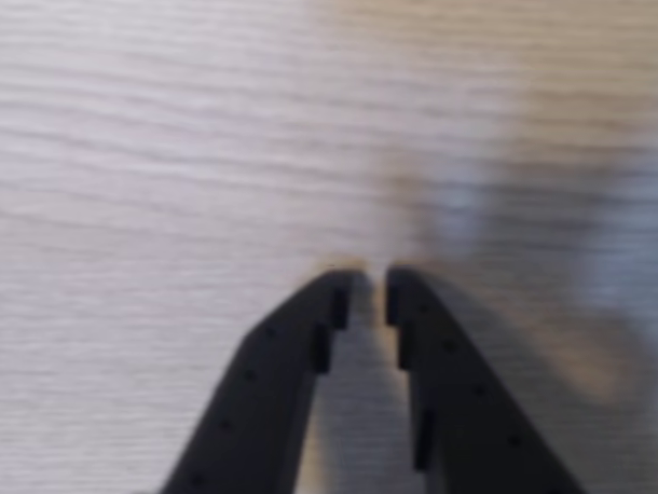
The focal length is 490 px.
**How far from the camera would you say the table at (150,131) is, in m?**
0.104 m.

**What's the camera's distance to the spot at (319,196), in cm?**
11.3 cm.

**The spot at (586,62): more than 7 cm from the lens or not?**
Yes.

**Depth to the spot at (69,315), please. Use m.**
0.114 m.

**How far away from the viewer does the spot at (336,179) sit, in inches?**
4.4 in.

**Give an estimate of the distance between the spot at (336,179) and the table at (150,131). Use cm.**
4.4 cm.

